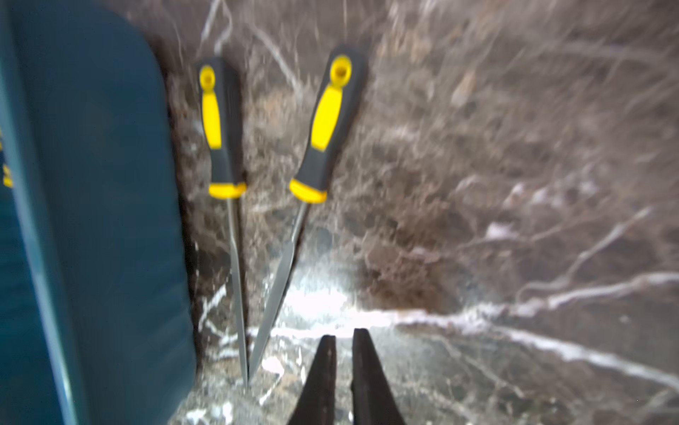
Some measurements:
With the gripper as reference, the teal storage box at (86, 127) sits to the left.
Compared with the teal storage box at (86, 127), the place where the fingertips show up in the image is lower.
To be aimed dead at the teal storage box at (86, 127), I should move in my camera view up.
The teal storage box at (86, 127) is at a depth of 8.6 cm.
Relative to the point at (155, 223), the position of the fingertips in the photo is lower.
